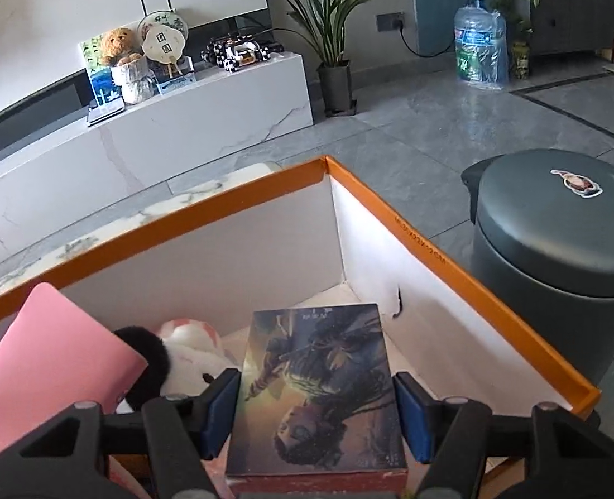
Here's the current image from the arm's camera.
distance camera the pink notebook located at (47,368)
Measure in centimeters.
13.6 cm
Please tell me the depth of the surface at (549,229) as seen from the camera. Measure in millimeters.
355 mm
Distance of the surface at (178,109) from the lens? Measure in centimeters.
136.2 cm
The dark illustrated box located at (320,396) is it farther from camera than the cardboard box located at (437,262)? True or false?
False
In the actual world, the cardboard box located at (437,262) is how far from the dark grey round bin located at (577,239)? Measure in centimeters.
25.4 cm
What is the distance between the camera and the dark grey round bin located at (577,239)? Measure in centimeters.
33.7 cm
